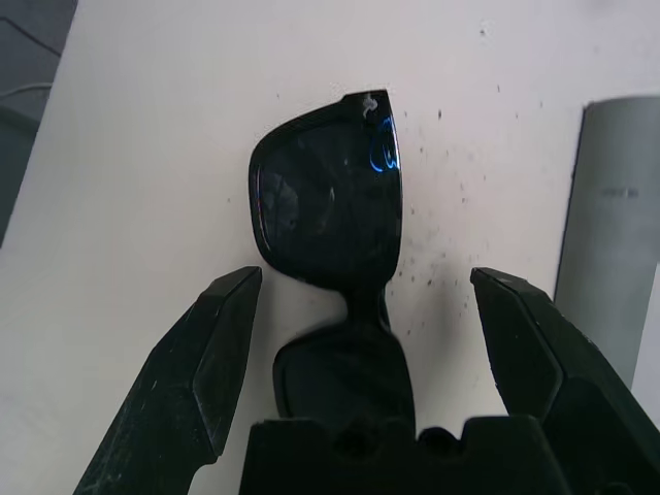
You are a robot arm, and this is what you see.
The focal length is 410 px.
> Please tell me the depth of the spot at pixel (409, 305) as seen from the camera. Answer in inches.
Depth: 6.4 inches.
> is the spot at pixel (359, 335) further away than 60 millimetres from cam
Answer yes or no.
yes
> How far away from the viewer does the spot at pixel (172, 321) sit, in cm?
Its depth is about 14.6 centimetres.
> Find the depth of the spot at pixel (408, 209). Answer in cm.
The depth is 15.4 centimetres.
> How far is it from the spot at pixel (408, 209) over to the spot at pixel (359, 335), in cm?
Close to 5.0 centimetres.
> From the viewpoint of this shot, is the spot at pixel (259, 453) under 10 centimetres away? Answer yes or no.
yes
